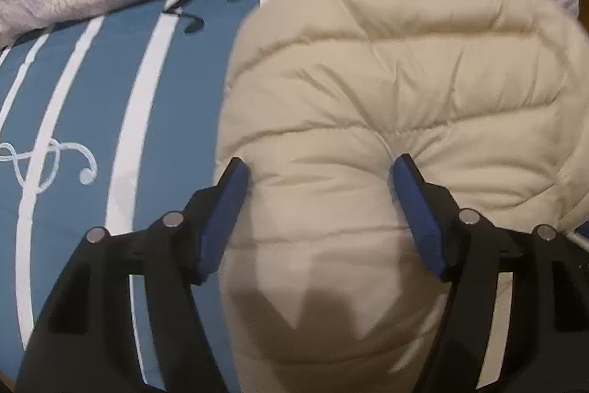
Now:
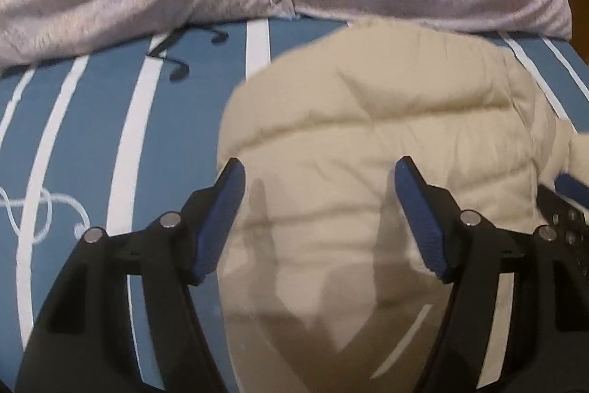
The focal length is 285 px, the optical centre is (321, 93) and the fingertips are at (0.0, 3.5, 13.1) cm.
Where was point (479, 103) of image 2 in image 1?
[489, 26]
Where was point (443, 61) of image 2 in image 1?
out of view
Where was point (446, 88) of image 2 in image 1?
[448, 6]
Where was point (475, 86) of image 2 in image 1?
[481, 6]
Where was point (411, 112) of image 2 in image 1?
[411, 31]
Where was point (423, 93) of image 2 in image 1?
[422, 9]
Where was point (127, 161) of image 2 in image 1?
[138, 109]
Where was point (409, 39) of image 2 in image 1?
out of view
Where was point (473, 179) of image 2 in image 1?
[472, 111]
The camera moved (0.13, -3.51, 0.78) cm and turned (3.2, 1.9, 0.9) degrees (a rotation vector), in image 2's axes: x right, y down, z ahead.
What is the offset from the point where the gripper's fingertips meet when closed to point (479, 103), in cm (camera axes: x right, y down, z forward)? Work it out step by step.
Match in image 1: (489, 26)
Lens distortion: too large to triangulate
Depth ~ 15.0 cm
Right of the camera ~ 9.3 cm
Down from the camera ~ 0.6 cm
From the fingertips = (right, down, depth) - fingertips = (9.3, 0.6, 15.0) - (0.0, 3.5, 13.1) = (9.3, -2.9, 1.9) cm
Between the fingers? no
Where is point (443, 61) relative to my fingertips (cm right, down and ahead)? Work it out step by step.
Match in image 1: out of view, so can't triangulate
Depth ~ 15.5 cm
Right of the camera ~ 7.1 cm
Down from the camera ~ -1.9 cm
From the fingertips = (right, down, depth) - fingertips = (7.1, -1.9, 15.5) - (0.0, 3.5, 13.1) = (7.1, -5.4, 2.4) cm
Between the fingers? no
